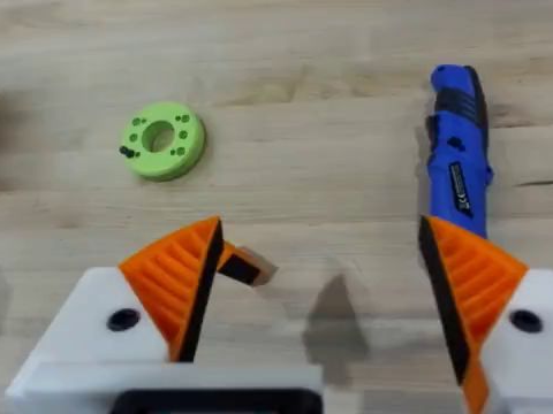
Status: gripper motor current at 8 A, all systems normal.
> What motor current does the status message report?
The gripper motor current is 8 A.
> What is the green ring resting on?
The light wooden surface
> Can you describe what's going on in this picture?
A gripper with orange, ribbed fingers is held open above a light wooden surface. A round green piece with a hole in its middle and a blue handheld tool lie on the surface, along with a small orange and black block near the left finger.
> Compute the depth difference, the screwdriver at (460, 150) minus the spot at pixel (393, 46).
Around -9.2 centimetres, I think.
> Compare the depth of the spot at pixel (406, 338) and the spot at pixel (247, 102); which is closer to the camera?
The spot at pixel (406, 338) is the nearer one.
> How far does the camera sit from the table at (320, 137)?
43.4 centimetres, roughly.
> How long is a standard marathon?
A standard marathon is about 42.2 kilometres long.
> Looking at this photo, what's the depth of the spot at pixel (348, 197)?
About 40.8 centimetres.
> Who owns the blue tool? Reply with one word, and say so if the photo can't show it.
Unknown
